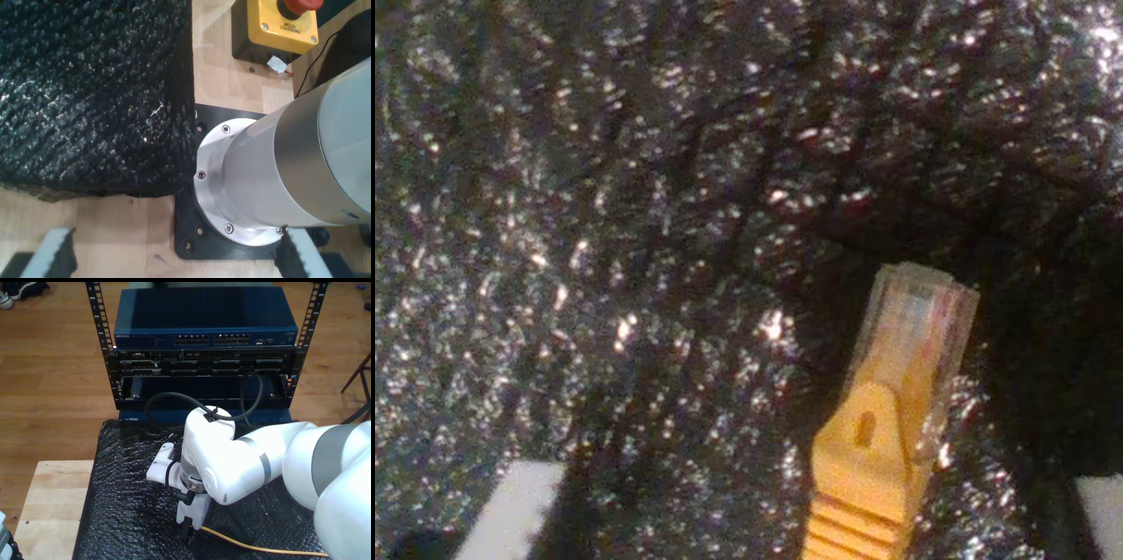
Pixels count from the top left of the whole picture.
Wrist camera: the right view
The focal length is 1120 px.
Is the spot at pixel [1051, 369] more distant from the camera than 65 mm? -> yep
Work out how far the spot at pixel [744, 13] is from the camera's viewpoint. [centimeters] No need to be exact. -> The camera is 13 cm from the spot at pixel [744, 13].
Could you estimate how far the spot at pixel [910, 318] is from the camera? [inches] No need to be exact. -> 5 in from the camera.
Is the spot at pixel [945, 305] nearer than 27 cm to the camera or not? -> yep
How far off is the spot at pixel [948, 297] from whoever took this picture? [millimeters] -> About 128 mm.
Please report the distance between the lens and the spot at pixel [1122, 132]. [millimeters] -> The depth is 123 mm.
